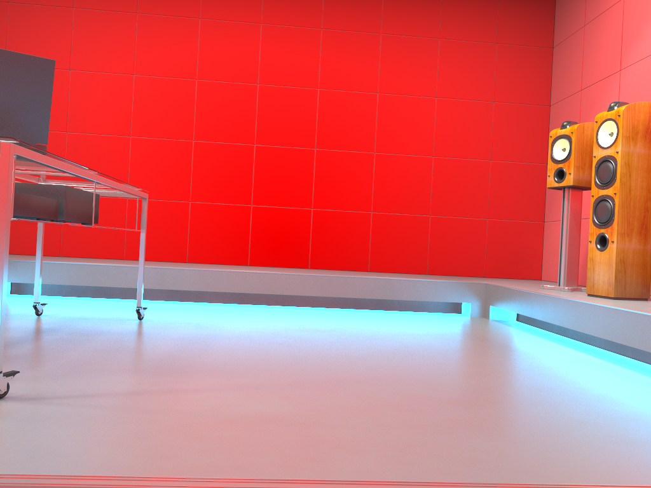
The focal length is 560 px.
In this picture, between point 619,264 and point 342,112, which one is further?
point 342,112

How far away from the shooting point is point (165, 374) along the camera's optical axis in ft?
6.07

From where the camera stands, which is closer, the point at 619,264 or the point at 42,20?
the point at 619,264

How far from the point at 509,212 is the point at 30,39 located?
13.7 feet

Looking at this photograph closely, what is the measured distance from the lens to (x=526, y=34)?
4.83 metres

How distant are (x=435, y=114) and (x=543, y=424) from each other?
363 cm

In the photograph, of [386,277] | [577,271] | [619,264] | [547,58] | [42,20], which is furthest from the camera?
[547,58]

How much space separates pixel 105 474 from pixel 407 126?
4103 millimetres

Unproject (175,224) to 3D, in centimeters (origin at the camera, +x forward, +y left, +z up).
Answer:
(459, 122, 16)

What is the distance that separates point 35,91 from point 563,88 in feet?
13.6

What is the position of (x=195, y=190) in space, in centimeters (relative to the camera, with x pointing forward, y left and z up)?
(460, 106, 43)

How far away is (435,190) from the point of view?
476cm

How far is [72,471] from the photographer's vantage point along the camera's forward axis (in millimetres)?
1059

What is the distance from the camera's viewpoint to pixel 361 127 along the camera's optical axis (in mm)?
4711

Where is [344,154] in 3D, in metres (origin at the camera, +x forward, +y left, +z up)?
(4.70, -0.16, 0.75)

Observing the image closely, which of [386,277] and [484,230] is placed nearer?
[386,277]

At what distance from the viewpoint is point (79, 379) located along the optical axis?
173 cm

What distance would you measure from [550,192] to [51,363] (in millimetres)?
4096

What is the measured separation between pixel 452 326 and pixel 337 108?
7.11ft

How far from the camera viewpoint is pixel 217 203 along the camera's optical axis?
4.62 meters

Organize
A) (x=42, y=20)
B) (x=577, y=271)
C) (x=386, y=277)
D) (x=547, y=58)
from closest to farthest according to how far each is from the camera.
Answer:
(x=577, y=271), (x=386, y=277), (x=42, y=20), (x=547, y=58)

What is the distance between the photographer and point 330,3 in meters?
4.69

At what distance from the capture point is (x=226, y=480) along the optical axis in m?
0.46
